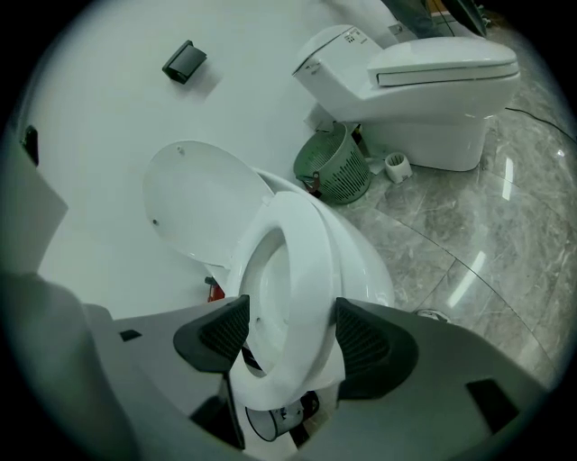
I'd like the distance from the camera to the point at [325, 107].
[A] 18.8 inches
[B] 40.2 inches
A
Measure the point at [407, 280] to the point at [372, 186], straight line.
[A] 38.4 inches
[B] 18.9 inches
B
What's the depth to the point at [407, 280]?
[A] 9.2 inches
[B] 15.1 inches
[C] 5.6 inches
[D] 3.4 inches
B
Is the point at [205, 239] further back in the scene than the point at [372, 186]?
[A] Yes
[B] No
B
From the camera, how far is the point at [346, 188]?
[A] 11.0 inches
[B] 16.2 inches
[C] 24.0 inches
C
